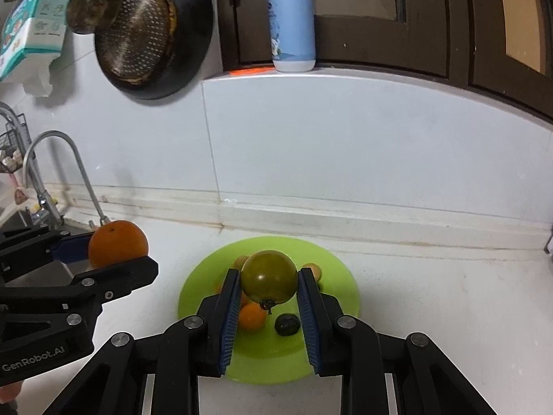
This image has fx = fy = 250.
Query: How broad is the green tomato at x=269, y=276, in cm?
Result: 2.7 centimetres
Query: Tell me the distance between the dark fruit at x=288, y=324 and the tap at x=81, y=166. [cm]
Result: 40.2 centimetres
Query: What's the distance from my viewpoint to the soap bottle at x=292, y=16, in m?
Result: 0.237 metres
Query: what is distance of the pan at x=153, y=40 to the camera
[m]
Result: 0.240 metres
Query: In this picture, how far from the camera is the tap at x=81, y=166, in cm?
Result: 33.0 centimetres
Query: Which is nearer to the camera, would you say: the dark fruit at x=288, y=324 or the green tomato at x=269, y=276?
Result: the green tomato
